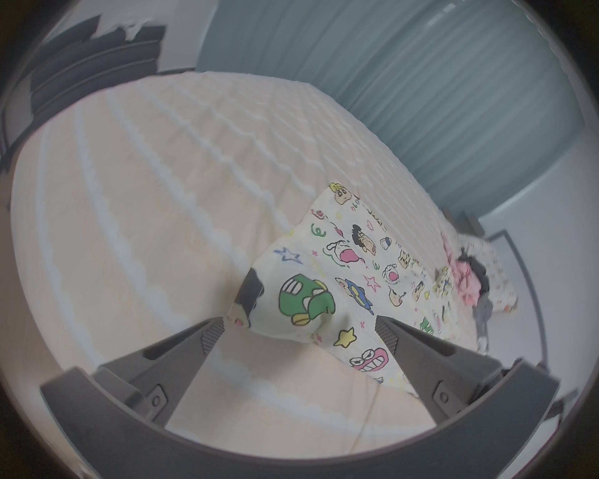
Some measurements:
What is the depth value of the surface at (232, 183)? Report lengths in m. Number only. 0.186
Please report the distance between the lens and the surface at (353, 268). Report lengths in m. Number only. 0.213
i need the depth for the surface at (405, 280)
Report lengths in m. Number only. 0.272
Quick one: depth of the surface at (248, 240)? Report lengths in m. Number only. 0.164
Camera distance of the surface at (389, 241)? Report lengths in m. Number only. 0.309
